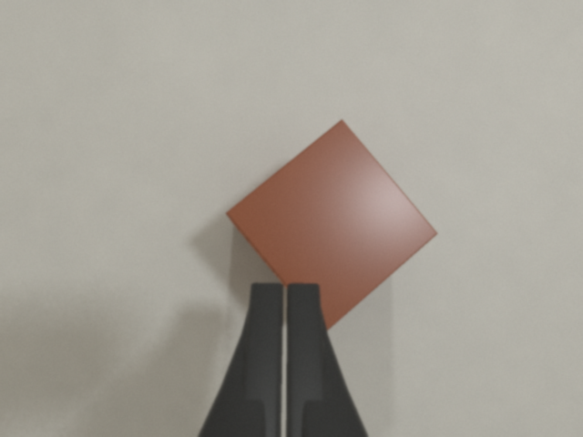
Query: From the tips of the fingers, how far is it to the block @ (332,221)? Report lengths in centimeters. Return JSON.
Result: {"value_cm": 2.8}
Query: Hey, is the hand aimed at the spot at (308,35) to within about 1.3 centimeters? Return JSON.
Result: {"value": false}
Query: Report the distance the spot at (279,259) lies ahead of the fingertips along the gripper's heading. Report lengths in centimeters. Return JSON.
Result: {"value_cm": 1.8}
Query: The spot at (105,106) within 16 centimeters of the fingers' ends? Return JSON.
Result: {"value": true}
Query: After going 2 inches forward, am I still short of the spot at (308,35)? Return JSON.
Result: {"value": true}
